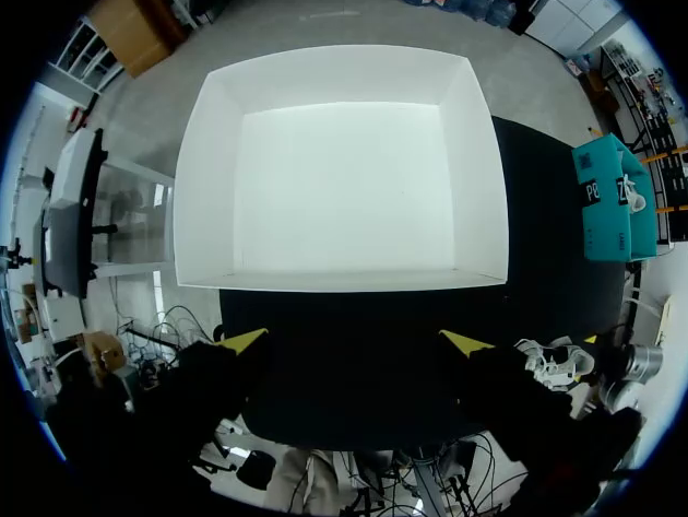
### Which has more distance from the camera: the surface at [280, 157] or the surface at [467, 261]?
(A) the surface at [280, 157] (B) the surface at [467, 261]
(A)

### What's the depth to the surface at [165, 156]?
(A) 117 centimetres (B) 207 centimetres
(A)

### camera to the surface at [437, 177] distance pls
(A) 16 centimetres (B) 34 centimetres (C) 72 centimetres
(B)

